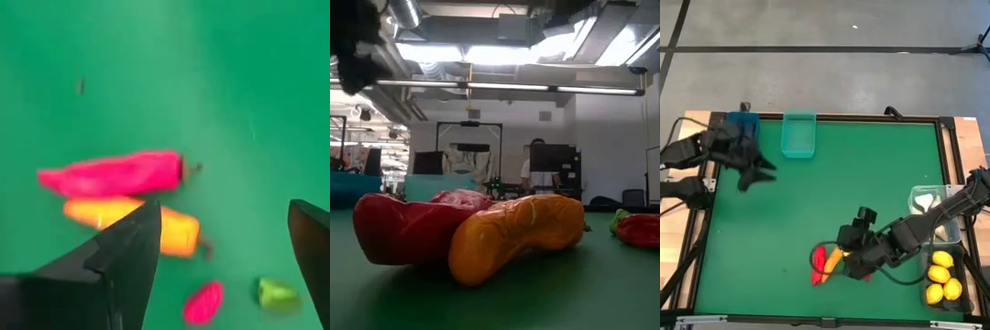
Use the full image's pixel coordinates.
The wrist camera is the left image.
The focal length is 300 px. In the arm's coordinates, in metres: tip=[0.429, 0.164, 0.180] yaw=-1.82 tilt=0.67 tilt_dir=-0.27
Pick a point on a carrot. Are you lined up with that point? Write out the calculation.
Carrot: at (179, 233)
Going straight down, the gripper lands at: (204, 242)
Offset right in the picture ≈ -0.023 m
Offset up in the picture ≈ 0.005 m
Picture right, in the arm's axes = (cos(yaw), sin(yaw)) = (cos(-1.82), sin(-1.82)) = (-0.247, -0.969)
Picture up, in the arm's axes = (-sin(yaw), cos(yaw)) = (0.969, -0.247)
Move = offset right · picture right + offset up · picture up = -0.023 · (-0.247, -0.969) + 0.005 · (0.969, -0.247) = (0.011, 0.021) m
Target = tip + move = (0.429, 0.164) + (0.011, 0.021) = (0.440, 0.185) m
Distance to move = √(0.011² + 0.021²) = 0.024 m
Lined up (within 0.02 m)? 0.024 ≥ 0.02, so no
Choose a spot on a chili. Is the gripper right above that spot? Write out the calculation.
Chili: at (114, 174)
Going straight down, the gripper lands at: (204, 242)
Offset right in the picture ≈ -0.081 m
Offset up in the picture ≈ 0.057 m
Picture right, in the arm's axes = (cos(yaw), sin(yaw)) = (cos(-1.82), sin(-1.82)) = (-0.247, -0.969)
Picture up, in the arm's axes = (-sin(yaw), cos(yaw)) = (0.969, -0.247)
Move = offset right · picture right + offset up · picture up = -0.081 · (-0.247, -0.969) + 0.057 · (0.969, -0.247) = (0.075, 0.064) m
Target = tip + move = (0.429, 0.164) + (0.075, 0.064) = (0.504, 0.228) m
Distance to move = √(0.075² + 0.064²) = 0.099 m
Lined up (within 0.02 m)? 0.099 ≥ 0.02, so no
